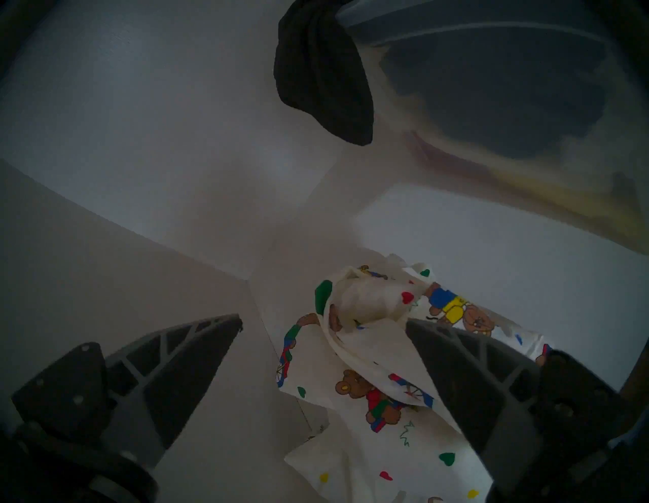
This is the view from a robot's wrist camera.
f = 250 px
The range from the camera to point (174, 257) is 399 millimetres.
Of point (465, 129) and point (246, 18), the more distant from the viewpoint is point (246, 18).
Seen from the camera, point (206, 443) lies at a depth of 189 millimetres.
